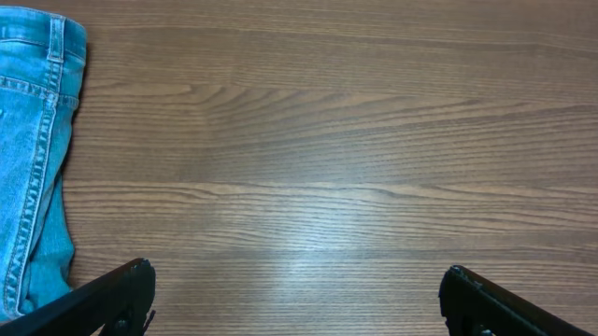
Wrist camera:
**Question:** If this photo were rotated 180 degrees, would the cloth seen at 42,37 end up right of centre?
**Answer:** yes

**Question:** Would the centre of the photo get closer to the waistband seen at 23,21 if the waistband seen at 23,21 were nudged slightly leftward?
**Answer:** no

